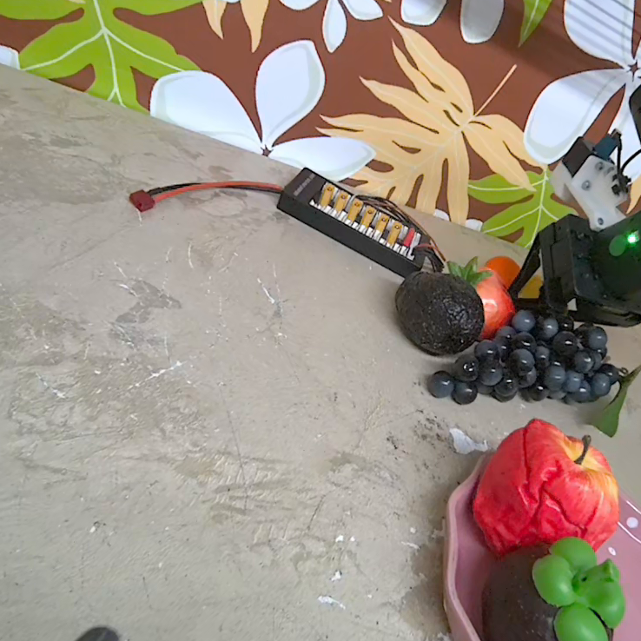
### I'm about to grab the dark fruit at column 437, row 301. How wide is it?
Just about 6.6 centimetres.

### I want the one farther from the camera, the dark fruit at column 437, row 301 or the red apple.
I think the dark fruit.

